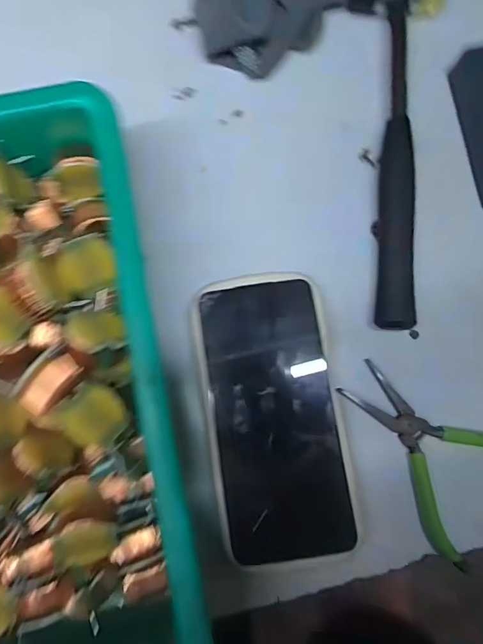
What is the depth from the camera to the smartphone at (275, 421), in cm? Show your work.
Edge pixels: (255, 275), (295, 563)
Physical size across the line of sight ≈ 17.2 cm
Apparent size = √((295 - 255)² + (563 - 275)²) = 291 px
Focal length ≈ 460 px
Depth = focal length × physical size / apparent size = 460 × 17.2 / 291 = 27.2 cm
